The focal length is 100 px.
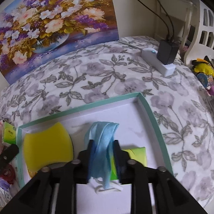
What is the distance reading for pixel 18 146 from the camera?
0.152 m

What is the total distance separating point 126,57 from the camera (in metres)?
0.291

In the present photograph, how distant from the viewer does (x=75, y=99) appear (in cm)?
23.0

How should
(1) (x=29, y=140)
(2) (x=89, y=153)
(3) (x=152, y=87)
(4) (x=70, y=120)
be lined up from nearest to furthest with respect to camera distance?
(2) (x=89, y=153)
(1) (x=29, y=140)
(4) (x=70, y=120)
(3) (x=152, y=87)

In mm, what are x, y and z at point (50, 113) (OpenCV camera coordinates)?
(-138, 13, 217)

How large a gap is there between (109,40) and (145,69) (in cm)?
23.1

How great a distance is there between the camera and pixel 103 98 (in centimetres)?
22.2

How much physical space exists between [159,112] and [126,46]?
284mm

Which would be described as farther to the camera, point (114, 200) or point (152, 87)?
point (152, 87)

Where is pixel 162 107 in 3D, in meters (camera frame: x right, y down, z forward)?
(0.120, 0.000, 0.197)

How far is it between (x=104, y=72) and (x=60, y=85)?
0.127 meters

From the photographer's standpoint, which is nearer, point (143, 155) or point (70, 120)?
point (143, 155)

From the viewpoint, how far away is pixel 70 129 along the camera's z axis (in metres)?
0.189

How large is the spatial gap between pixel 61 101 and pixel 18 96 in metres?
0.230

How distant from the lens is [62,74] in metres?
0.284

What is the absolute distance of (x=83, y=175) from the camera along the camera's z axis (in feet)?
0.205

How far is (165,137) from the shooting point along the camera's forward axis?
0.539 feet

